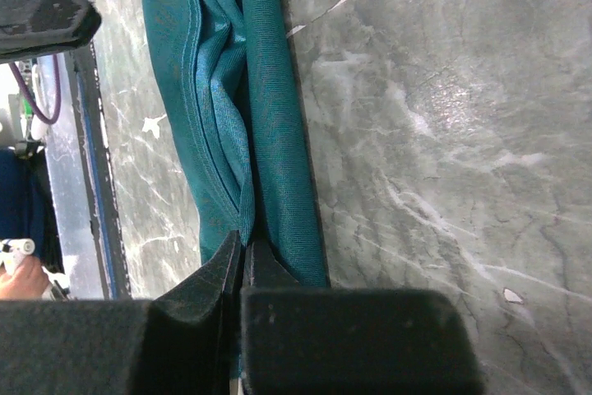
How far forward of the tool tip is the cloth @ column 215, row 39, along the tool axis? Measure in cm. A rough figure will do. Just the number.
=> 6
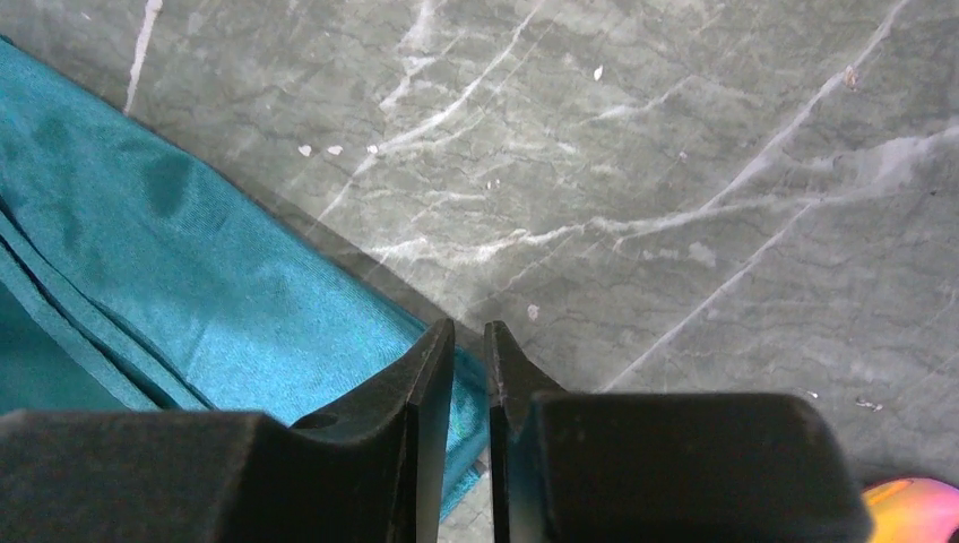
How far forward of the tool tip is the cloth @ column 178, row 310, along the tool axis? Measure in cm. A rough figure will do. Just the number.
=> 2
